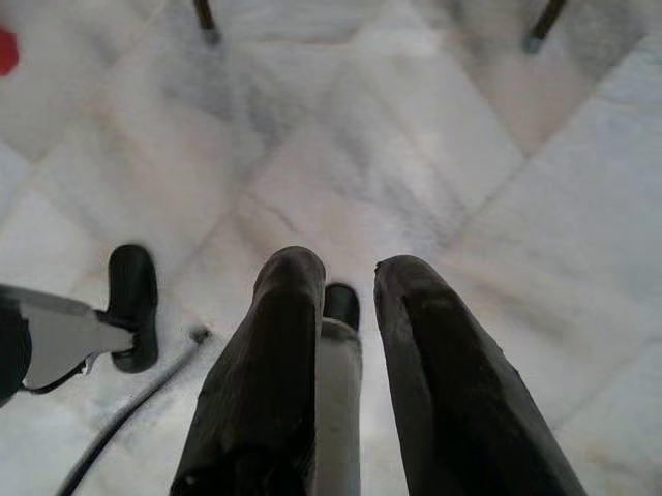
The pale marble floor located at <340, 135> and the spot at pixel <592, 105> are 37.0 centimetres apart.
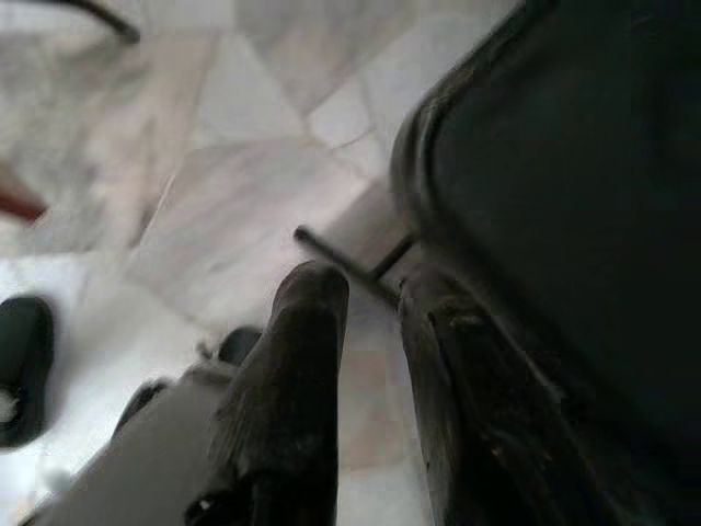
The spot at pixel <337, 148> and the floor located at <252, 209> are 15.6 centimetres apart.
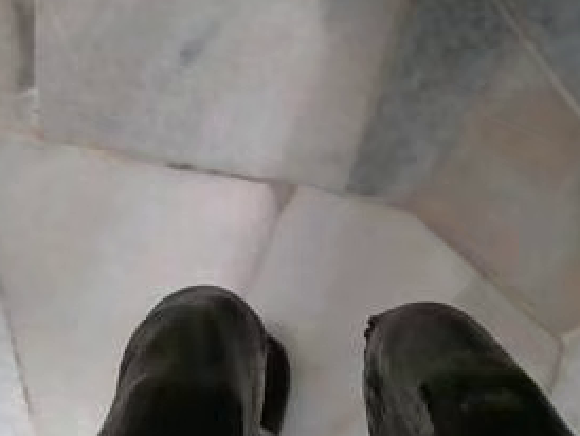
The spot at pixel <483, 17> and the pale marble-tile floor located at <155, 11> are 24.1 centimetres apart.
